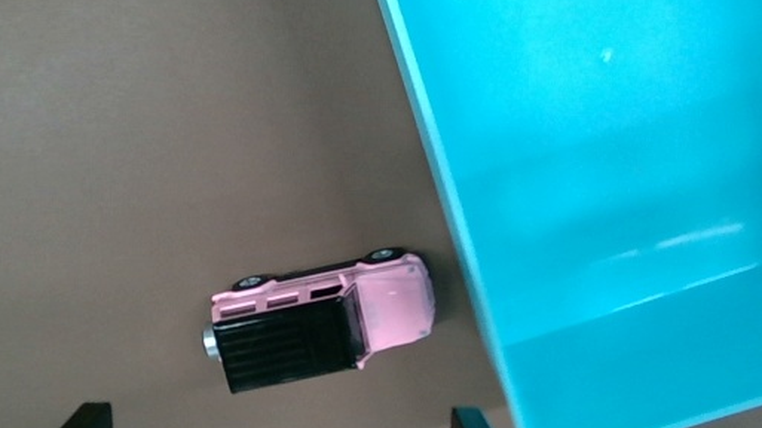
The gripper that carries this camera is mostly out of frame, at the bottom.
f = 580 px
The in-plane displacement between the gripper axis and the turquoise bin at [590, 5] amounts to 0.159 m to the right and 0.153 m up.
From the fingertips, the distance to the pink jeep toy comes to 0.140 m.
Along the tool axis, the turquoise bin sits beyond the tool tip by 0.168 m.
